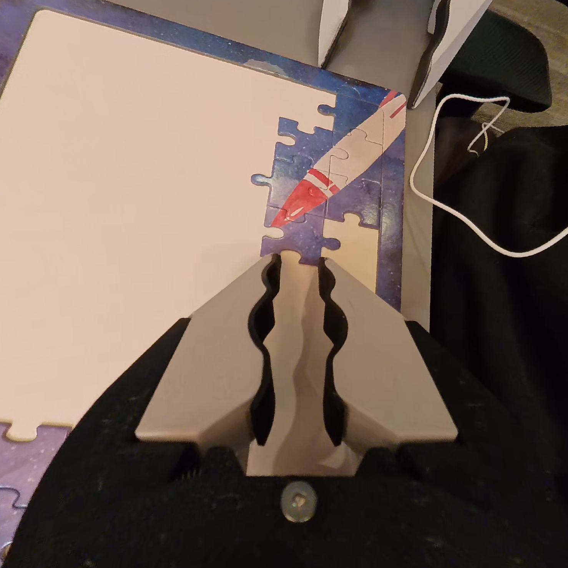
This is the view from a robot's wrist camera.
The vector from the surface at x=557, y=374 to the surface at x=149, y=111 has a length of twenty-three centimetres.
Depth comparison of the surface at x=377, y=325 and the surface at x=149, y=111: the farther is the surface at x=149, y=111.
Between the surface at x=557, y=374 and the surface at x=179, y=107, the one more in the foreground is the surface at x=557, y=374.
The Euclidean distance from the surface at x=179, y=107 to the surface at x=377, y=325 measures fifteen centimetres.
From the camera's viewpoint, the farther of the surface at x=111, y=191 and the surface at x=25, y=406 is the surface at x=111, y=191.
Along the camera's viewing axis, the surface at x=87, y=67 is sixteen centimetres out.
